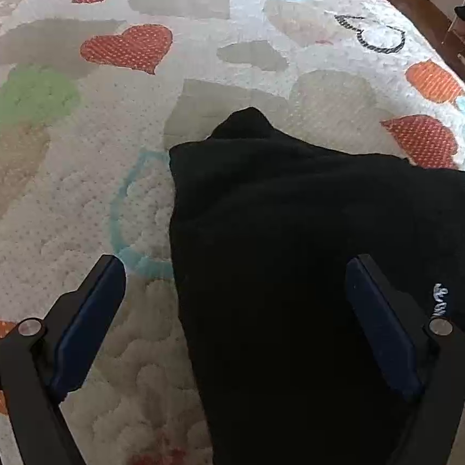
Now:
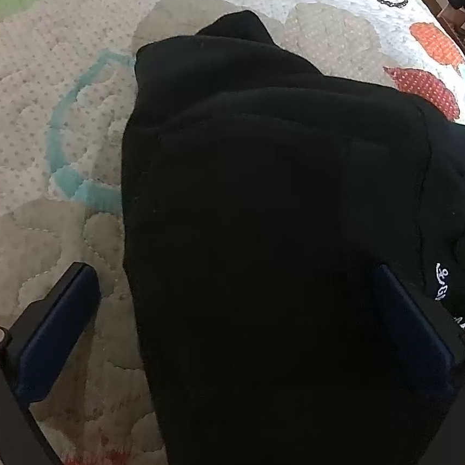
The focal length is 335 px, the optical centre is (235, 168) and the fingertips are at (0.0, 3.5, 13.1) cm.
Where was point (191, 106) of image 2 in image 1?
[218, 201]
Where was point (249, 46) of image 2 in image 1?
[255, 147]
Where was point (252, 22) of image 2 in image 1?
[258, 119]
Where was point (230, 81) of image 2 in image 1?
[246, 173]
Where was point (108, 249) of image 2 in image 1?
[166, 306]
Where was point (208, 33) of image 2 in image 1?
[224, 134]
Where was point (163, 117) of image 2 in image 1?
[198, 212]
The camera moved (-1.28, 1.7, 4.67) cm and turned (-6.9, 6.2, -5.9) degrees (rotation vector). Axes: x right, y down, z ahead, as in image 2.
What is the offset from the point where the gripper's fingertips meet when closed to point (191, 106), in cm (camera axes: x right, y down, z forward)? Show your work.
Match in image 1: (218, 201)
Lens distortion: small
Without the rotation = (218, 201) rotated by (6.9, -6.2, 5.9) degrees = (180, 157)
Parallax in y = 157 - 106 = 51 px
Pixels from centre = 157 - 168 = -11 px
Depth = (focal length * move down - pixels from centre * move ahead) / parallax = (335 * 1.7 - (-11) * 4.67) / 51 = (569.5 - (-51.37)) / 51 = 620.87 / 51 = 12.2 cm
Right of the camera = (x - centre x) * depth / focal length = (191 - 235) * 12.2 / 335 = -1.6 cm
Down from the camera = (y - centre y) * depth / focal length = (106 - 168) * 12.2 / 335 = -2.3 cm
From the fingertips = (right, down, depth) - fingertips = (-1.6, -2.3, 12.2) - (0.0, 3.5, 13.1) = (-1.6, -5.8, -0.9) cm
Is that point where the fingertips would close? no
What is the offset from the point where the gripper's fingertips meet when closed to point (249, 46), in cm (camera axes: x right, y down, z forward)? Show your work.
Match in image 1: (255, 147)
Lens distortion: too large to triangulate
Depth ≈ 13.3 cm
Right of the camera ≈ 0.6 cm
Down from the camera ≈ -5.1 cm
From the fingertips = (right, down, depth) - fingertips = (0.6, -5.1, 13.3) - (0.0, 3.5, 13.1) = (0.6, -8.6, 0.2) cm
Is that point where the fingertips would close? no
